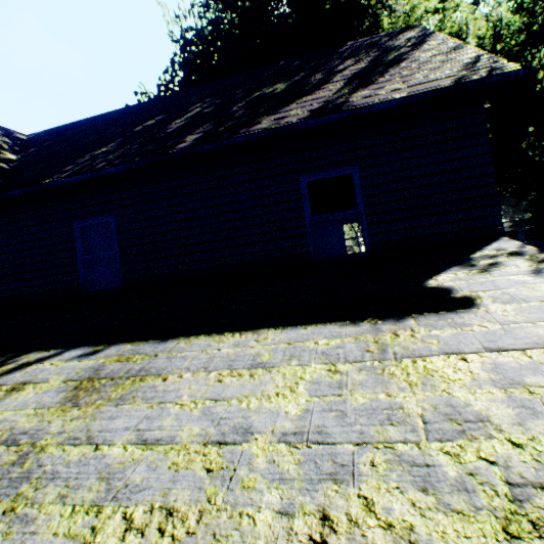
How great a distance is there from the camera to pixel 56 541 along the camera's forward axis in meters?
1.52

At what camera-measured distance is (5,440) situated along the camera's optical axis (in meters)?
2.38

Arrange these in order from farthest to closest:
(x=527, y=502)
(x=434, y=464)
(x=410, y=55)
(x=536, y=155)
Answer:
(x=536, y=155) > (x=410, y=55) > (x=434, y=464) > (x=527, y=502)

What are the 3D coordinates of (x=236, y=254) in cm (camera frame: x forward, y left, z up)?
(625, 66, 36)

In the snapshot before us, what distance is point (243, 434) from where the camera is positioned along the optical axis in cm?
190

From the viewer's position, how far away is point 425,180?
206 inches

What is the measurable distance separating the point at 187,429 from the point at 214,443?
247 millimetres

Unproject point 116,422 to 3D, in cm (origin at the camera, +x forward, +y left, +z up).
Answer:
(229, 102, -99)

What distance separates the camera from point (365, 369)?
7.37 ft

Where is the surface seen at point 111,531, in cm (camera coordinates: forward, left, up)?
(150, 67, -109)

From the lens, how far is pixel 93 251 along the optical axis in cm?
1009

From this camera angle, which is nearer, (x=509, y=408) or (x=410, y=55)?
(x=509, y=408)

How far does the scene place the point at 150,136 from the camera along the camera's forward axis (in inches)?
303

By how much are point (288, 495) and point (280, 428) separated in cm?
42

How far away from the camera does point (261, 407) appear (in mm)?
2099

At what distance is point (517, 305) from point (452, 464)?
1.89 meters

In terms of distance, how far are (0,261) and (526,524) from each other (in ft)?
32.3

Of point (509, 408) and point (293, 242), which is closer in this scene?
point (509, 408)

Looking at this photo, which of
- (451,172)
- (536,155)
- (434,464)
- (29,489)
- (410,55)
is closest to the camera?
(434,464)

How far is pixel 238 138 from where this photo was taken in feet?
18.4

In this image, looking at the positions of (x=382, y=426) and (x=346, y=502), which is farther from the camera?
(x=382, y=426)

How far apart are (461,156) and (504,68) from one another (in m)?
1.44

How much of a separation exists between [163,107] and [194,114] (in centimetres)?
280
